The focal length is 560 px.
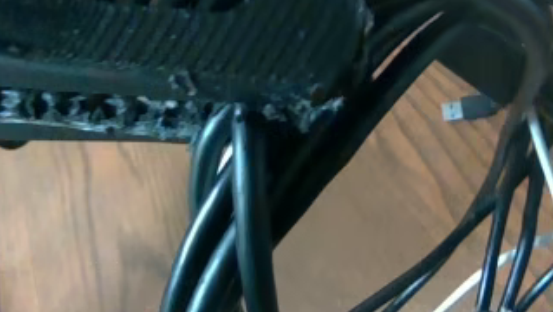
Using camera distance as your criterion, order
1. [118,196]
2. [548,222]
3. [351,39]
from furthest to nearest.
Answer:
1. [118,196]
2. [548,222]
3. [351,39]

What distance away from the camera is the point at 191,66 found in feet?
0.25

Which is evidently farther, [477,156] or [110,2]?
[477,156]

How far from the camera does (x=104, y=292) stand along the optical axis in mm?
486

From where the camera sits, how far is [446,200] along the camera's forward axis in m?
0.34

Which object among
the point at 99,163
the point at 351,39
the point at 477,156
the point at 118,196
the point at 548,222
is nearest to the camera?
the point at 351,39

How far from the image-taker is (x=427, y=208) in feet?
1.14

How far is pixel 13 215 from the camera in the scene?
639 mm

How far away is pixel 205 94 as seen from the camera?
0.08m

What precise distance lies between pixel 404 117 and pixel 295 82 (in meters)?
0.33

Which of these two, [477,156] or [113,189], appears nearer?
[477,156]

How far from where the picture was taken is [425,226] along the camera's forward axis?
13.49 inches

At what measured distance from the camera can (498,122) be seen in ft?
1.14

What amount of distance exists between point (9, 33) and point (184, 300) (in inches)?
1.79

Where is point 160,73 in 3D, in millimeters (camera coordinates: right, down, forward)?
(-15, -11, 76)

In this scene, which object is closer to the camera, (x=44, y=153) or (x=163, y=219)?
(x=163, y=219)

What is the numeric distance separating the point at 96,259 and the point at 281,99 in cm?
47.9

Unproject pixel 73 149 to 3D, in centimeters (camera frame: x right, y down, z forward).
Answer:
(-22.3, -0.6, 63.4)

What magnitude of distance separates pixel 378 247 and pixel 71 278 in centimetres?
30.8

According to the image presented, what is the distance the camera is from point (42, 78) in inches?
3.10

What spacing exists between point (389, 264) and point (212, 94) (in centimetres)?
28.8

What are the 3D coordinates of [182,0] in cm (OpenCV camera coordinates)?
(-1.3, -2.1, 7.8)
